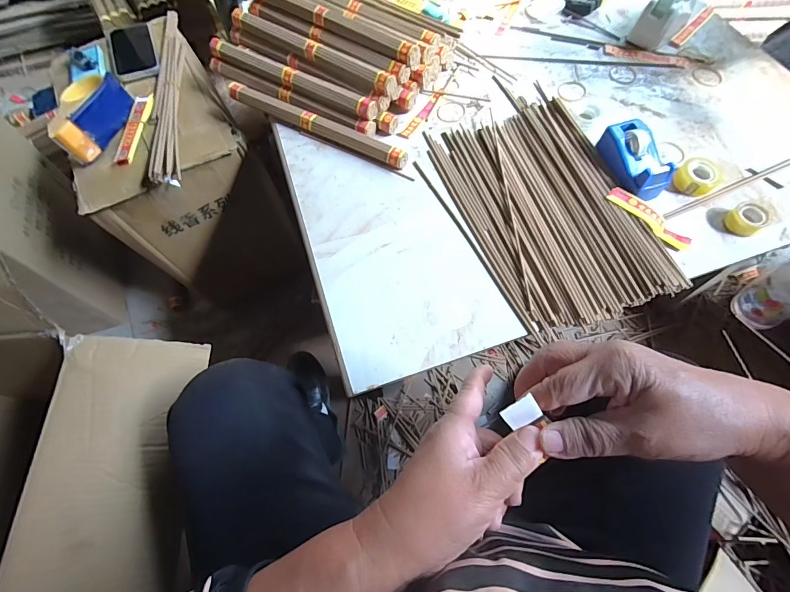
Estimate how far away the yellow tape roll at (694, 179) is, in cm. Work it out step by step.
Edge pixels: (672, 178), (722, 178)
Actual size ≈ 6.7 cm
Apparent size = 722 - 672 = 50 px
Focal length ≈ 380 px
Distance from the camera = focal length × actual size / apparent size = 380 × 6.7 / 50 = 50.9 cm
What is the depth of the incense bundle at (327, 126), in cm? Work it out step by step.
Edge pixels: (228, 90), (407, 163)
Actual size ≈ 29.2 cm
Apparent size = √((407 - 228)² + (163 - 90)²) = 193 px
Distance from the camera = focal length × actual size / apparent size = 380 × 29.2 / 193 = 57.5 cm
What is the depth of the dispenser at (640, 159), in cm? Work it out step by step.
Edge pixels: (609, 125), (659, 194)
Actual size ≈ 11.1 cm
Apparent size = √((659 - 609)² + (194 - 125)²) = 85 px
Distance from the camera = focal length × actual size / apparent size = 380 × 11.1 / 85 = 49.6 cm
